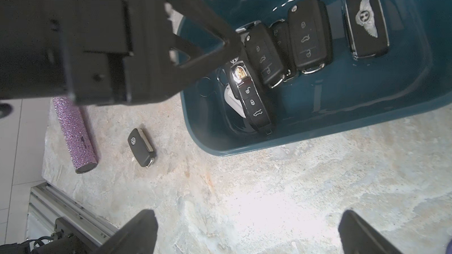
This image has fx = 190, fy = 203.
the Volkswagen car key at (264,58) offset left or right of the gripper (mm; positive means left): -17
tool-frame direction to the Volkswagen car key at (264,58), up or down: up
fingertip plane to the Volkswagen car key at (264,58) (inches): 5.7
